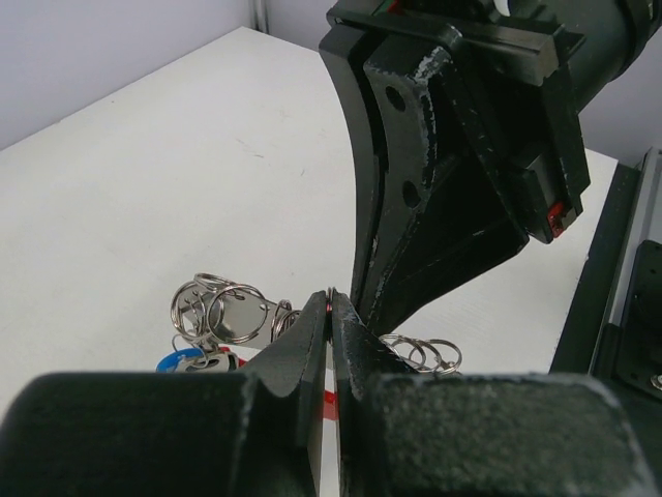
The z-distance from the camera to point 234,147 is 55.4 centimetres.
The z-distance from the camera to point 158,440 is 3.0 centimetres.
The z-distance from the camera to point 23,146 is 54.3 centimetres.
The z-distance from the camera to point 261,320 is 17.7 centimetres.
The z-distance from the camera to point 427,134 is 11.4 centimetres.
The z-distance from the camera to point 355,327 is 10.7 centimetres.
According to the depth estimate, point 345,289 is 41.8 centimetres from the camera.
